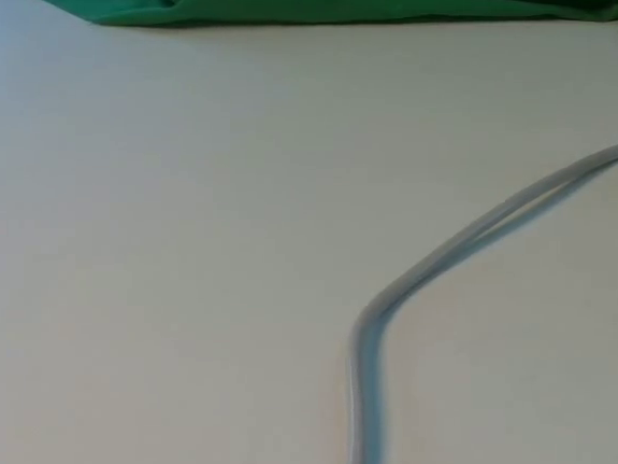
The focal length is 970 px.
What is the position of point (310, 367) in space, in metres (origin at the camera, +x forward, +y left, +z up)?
(0.359, -0.001, -0.050)

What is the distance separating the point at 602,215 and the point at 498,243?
0.05 metres

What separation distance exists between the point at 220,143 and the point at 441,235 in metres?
0.14

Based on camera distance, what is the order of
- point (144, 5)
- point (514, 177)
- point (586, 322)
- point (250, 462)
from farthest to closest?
point (144, 5)
point (514, 177)
point (586, 322)
point (250, 462)

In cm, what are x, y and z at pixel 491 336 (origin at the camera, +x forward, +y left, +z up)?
(36.5, -6.9, -4.0)

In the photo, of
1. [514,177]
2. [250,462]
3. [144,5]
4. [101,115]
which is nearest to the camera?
[250,462]

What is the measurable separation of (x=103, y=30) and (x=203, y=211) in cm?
22.3

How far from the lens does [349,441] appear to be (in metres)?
0.33

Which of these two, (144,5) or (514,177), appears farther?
(144,5)

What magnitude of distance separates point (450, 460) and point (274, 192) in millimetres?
182

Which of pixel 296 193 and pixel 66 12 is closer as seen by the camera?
pixel 296 193

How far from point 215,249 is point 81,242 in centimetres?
5.9

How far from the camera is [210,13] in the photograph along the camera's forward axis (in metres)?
0.62

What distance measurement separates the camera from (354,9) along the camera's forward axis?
62.1cm

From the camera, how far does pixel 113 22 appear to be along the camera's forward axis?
2.066 ft

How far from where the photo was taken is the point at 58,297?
40.3 cm

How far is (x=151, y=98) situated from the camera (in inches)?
21.45

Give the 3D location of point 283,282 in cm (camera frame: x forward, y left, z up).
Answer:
(40.1, 1.0, -2.1)

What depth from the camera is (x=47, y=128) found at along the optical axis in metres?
0.52

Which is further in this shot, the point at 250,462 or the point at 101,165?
the point at 101,165

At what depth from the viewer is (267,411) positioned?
34.2cm

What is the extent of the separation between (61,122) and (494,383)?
0.947ft

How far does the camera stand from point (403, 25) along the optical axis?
2.012ft
